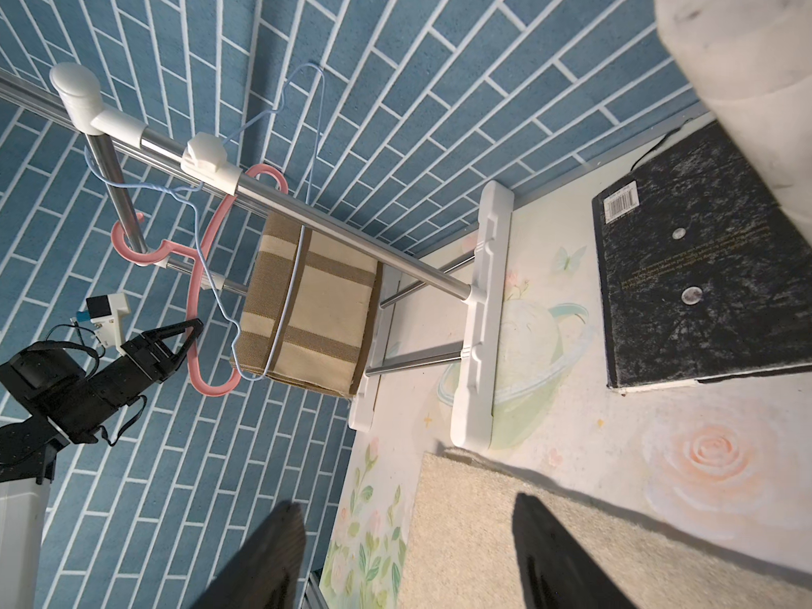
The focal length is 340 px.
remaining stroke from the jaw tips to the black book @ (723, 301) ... 181 mm
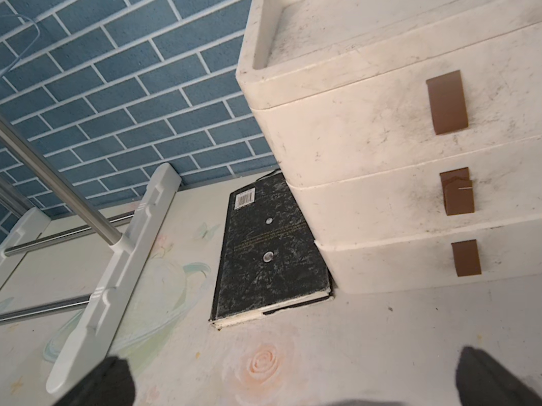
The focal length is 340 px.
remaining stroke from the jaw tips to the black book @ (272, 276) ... 257 mm
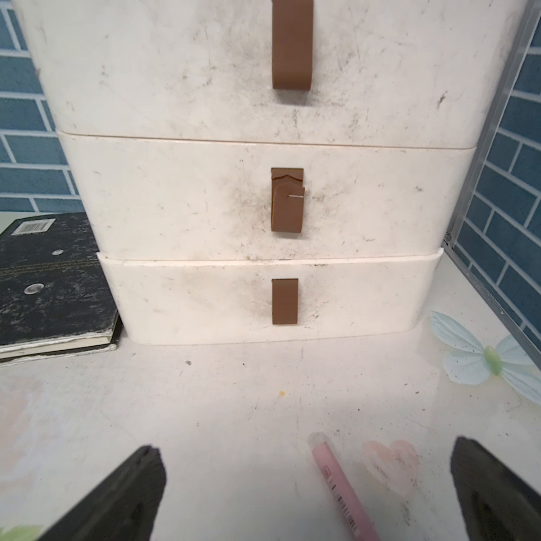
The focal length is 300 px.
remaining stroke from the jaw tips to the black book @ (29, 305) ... 158 mm
